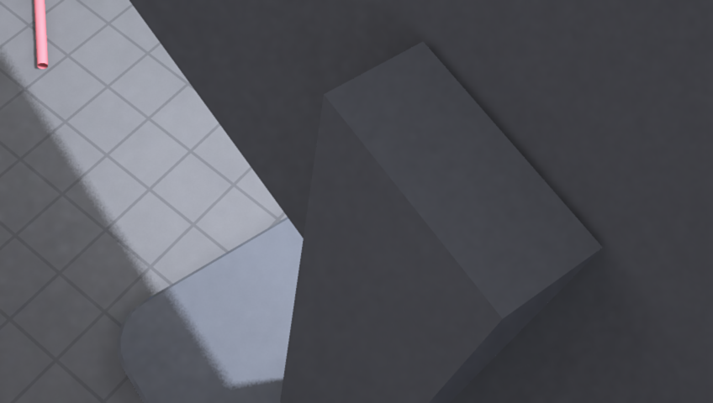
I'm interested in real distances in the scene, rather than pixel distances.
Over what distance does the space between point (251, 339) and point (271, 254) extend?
48 millimetres

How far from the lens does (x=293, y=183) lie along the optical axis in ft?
0.966

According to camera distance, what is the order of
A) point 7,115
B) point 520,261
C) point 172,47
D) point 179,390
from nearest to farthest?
point 520,261
point 172,47
point 179,390
point 7,115

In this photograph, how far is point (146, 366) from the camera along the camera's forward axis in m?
0.398

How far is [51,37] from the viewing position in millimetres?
489

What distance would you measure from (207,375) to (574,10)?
0.315 meters

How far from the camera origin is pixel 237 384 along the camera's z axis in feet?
1.312

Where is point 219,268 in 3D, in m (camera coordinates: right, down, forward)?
(-0.072, 0.035, 0.426)

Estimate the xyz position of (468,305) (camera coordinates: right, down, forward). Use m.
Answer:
(0.021, 0.019, 0.151)

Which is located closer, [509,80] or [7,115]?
[509,80]

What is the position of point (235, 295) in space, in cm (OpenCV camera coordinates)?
(-6.3, 4.9, 42.0)

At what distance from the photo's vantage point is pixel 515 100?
0.153m

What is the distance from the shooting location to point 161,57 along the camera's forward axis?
0.492 metres

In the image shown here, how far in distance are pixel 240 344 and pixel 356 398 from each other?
15.9cm

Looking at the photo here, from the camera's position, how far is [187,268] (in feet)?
1.424

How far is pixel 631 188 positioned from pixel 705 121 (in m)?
0.023

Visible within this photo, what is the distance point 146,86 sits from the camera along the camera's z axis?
48.1 cm

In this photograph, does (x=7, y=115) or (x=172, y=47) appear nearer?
(x=172, y=47)

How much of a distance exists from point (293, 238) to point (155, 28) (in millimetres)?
141

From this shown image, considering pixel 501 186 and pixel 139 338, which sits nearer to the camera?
pixel 501 186

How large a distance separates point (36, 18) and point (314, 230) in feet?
1.158

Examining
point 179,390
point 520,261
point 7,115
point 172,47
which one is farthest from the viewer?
point 7,115

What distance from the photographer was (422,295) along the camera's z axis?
16.8 cm
